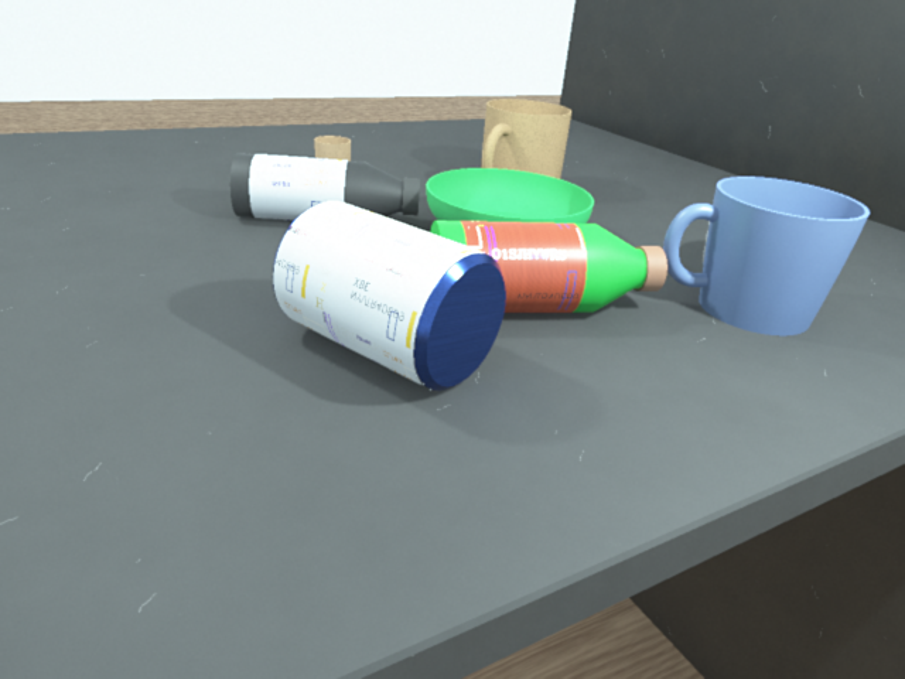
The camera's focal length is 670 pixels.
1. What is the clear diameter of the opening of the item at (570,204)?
around 13 centimeters
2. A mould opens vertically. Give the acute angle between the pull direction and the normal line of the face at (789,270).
around 84 degrees
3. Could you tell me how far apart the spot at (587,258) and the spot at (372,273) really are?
around 15 centimeters
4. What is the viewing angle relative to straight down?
around 61 degrees
